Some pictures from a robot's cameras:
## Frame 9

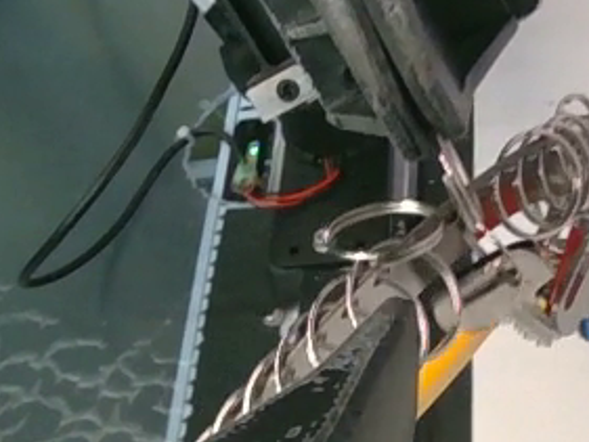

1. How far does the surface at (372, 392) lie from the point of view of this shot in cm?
I'd say 10.4 cm.
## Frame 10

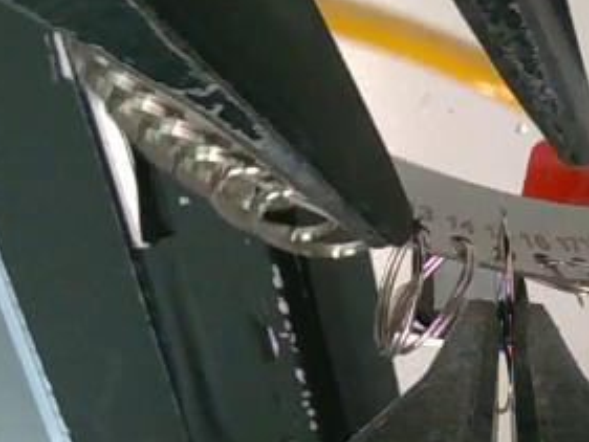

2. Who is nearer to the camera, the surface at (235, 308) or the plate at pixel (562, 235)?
The plate at pixel (562, 235) is the nearer one.
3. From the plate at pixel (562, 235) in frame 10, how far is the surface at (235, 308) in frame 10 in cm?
Close to 25.5 cm.
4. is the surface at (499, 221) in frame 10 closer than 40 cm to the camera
Yes.
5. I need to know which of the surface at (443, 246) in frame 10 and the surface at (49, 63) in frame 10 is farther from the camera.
My answer is the surface at (49, 63) in frame 10.
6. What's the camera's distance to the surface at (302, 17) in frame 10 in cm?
About 14.4 cm.
